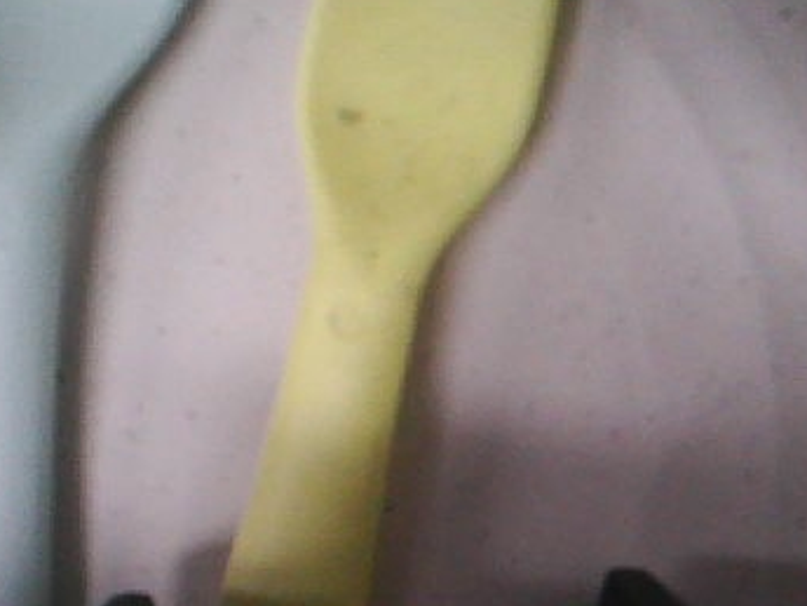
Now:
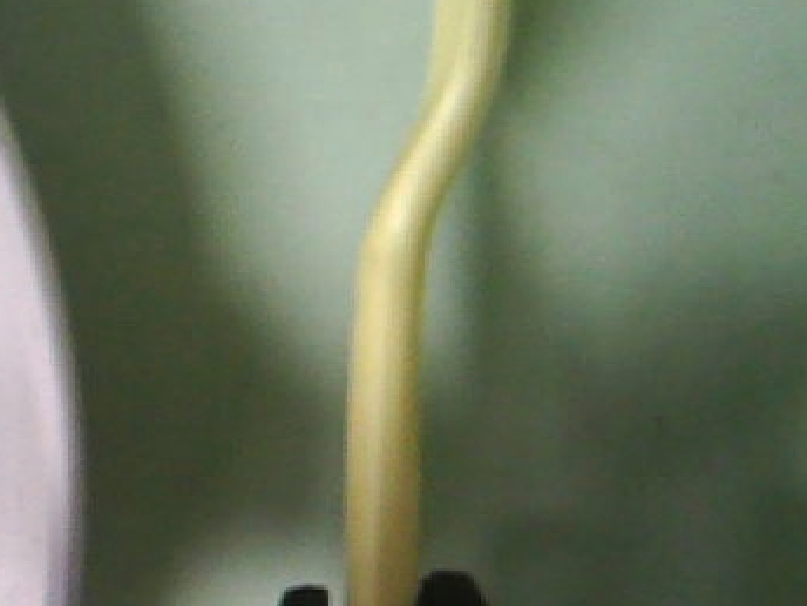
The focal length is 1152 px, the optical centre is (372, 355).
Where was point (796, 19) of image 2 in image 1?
out of view
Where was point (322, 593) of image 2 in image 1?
on the gripper
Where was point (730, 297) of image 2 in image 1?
out of view
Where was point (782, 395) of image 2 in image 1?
out of view
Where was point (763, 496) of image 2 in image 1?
out of view
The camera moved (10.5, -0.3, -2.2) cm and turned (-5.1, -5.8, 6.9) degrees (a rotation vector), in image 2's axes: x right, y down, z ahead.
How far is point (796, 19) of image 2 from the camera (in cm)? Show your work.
In image 1: out of view, so can't triangulate
Depth by eye ~ 11.4 cm
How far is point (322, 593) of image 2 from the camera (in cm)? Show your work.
In image 1: it moves with the camera, so can't triangulate
Depth by eye ~ 11.3 cm
